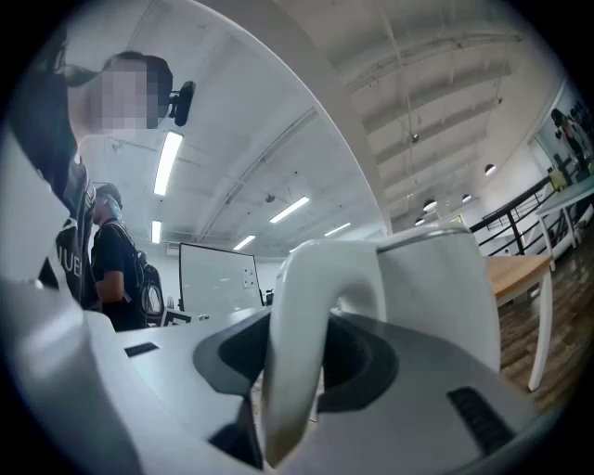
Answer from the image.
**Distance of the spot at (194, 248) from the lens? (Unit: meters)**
The distance between the camera and the spot at (194, 248) comes out to 1.47m.

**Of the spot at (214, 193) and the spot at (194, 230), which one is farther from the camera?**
Of the spot at (194, 230) and the spot at (214, 193), the camera is farther from the spot at (194, 230).

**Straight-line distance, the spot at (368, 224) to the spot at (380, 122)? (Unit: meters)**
From the spot at (368, 224) to the spot at (380, 122) it is 4.68m.

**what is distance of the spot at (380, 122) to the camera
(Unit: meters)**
Along the camera's viewing axis, the spot at (380, 122) is 2.32m out.

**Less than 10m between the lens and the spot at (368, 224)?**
yes

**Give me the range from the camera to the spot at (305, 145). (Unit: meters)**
Seen from the camera, the spot at (305, 145) lies at a depth of 2.76m.

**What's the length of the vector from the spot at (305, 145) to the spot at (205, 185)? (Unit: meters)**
Straight-line distance, the spot at (305, 145) to the spot at (205, 185): 2.43m.

